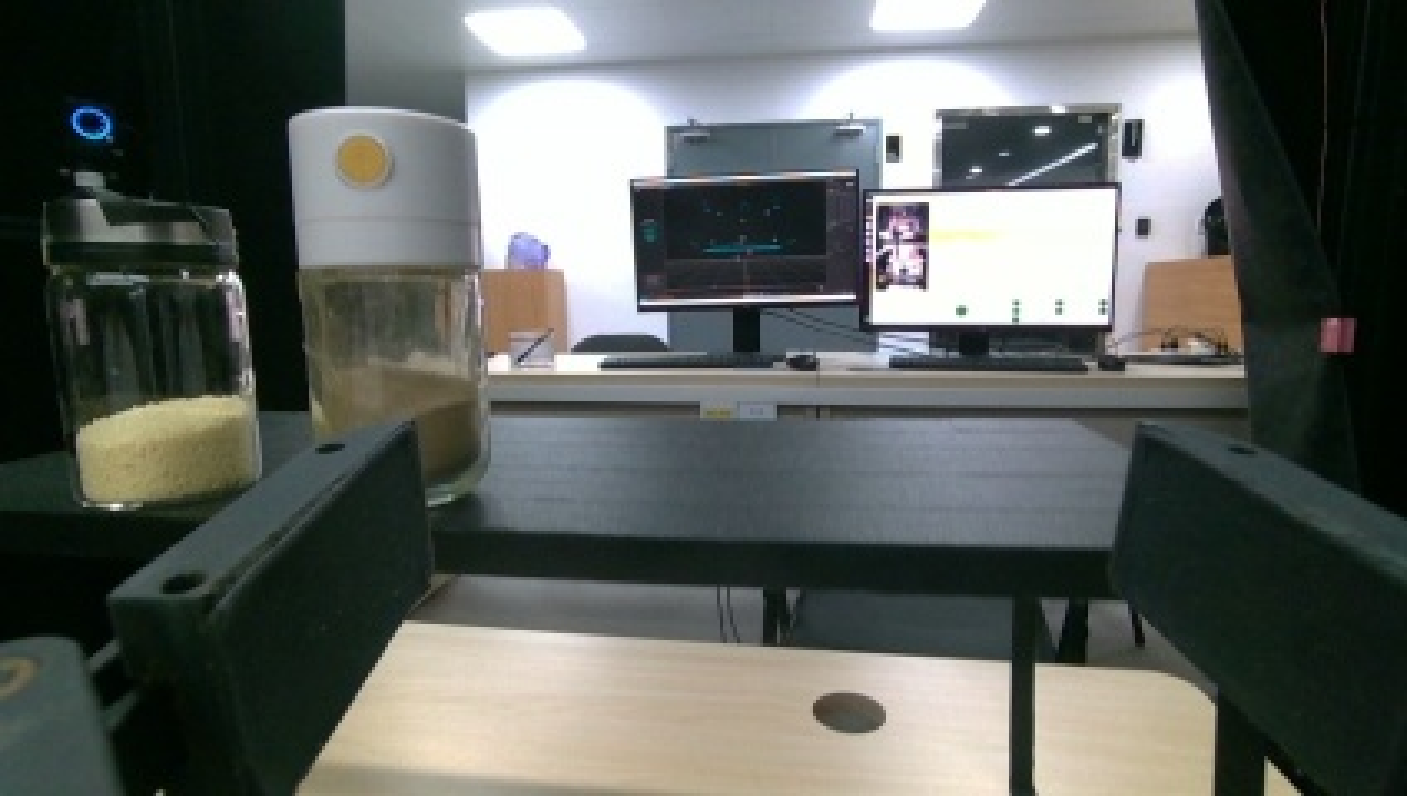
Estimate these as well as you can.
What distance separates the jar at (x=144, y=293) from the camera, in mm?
244 mm
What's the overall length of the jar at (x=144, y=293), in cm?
10.5 cm
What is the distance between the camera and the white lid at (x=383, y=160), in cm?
21.8 cm
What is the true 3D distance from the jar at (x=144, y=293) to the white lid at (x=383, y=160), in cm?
10.4 cm
